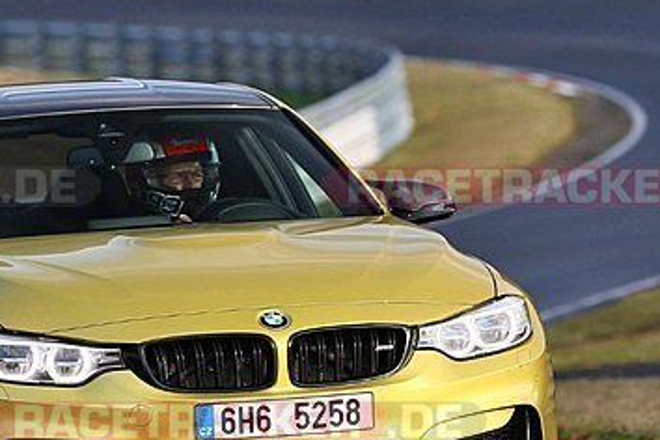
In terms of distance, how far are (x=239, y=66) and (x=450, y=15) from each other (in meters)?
4.91

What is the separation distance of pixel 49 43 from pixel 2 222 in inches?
1271

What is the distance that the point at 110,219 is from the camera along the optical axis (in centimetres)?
976

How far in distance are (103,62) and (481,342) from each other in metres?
32.0

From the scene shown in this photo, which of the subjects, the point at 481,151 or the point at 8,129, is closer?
the point at 8,129

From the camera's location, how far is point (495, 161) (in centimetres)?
3100

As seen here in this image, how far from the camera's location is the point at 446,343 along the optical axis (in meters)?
9.05

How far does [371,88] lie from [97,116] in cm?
2227

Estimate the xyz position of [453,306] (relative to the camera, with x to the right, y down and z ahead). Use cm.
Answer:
(36, 25, 912)

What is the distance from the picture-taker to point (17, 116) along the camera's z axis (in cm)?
1001

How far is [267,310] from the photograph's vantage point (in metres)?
8.84

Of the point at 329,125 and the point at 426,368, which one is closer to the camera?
the point at 426,368

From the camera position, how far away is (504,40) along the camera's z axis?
39.8 metres

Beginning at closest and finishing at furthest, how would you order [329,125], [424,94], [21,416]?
[21,416] → [329,125] → [424,94]

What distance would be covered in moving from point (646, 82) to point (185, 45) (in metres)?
6.94

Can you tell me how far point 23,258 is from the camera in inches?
366

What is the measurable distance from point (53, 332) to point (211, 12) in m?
35.5

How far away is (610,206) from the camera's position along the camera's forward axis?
26861 millimetres

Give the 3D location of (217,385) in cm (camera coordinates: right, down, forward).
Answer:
(-32, 46, 880)

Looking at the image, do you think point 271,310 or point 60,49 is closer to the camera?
point 271,310

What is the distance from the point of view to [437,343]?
902 cm

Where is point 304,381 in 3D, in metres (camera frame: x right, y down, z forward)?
(-0.07, 0.46, 8.84)

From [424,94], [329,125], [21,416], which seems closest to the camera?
[21,416]
